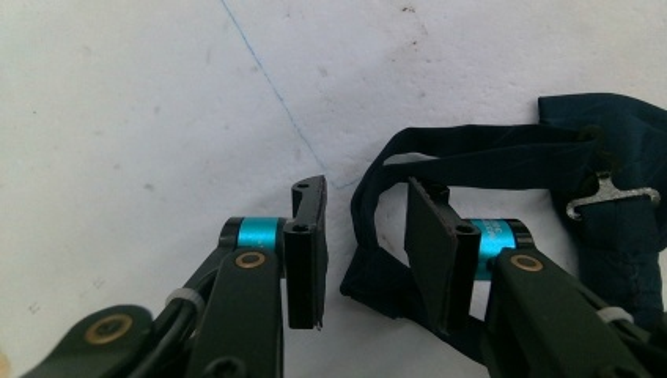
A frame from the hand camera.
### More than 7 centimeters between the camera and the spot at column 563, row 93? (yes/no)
Yes.

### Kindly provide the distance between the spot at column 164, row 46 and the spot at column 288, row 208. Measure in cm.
8.5 centimeters.

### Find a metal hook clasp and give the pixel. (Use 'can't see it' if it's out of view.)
column 609, row 196

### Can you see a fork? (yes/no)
No.

